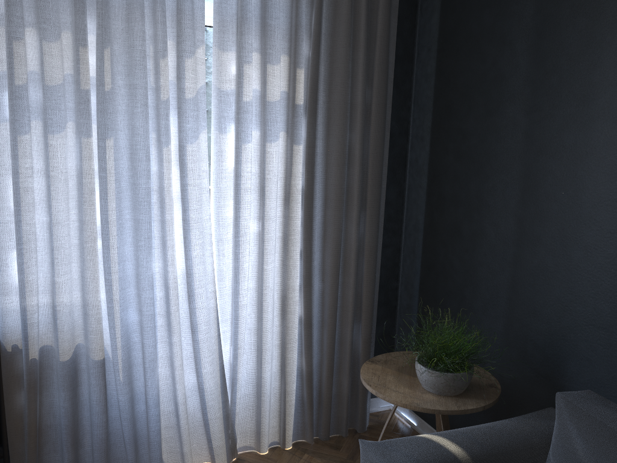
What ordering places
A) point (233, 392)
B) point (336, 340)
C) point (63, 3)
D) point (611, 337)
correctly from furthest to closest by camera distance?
point (336, 340)
point (233, 392)
point (63, 3)
point (611, 337)

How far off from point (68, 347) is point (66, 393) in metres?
0.21

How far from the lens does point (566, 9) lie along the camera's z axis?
206cm

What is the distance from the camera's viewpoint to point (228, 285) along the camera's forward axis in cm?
257

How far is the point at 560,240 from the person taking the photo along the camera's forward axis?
6.97ft

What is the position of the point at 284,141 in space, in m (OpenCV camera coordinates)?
(-0.11, -0.47, 2.57)

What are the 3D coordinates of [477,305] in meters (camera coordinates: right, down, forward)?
(0.81, 0.32, 2.57)

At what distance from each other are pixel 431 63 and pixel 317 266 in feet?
4.04

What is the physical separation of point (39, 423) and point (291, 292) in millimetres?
1263

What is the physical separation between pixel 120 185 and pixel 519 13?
6.07 ft

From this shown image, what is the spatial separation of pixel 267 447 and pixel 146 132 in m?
1.68

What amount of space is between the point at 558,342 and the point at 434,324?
810 mm

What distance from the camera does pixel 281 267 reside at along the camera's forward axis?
2.67 meters

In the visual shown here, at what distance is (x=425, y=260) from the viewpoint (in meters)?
2.95

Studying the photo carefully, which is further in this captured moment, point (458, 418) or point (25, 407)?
point (458, 418)

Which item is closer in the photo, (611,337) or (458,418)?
(611,337)

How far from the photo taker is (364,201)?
2802 millimetres

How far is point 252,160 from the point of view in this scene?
8.25 ft

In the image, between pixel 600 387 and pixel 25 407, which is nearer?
pixel 600 387

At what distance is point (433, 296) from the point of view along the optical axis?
289cm

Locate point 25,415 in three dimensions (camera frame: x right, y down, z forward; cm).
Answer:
(-122, 75, 231)

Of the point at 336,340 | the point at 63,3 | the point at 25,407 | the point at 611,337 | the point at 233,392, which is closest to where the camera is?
the point at 611,337

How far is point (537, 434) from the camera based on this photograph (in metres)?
1.92
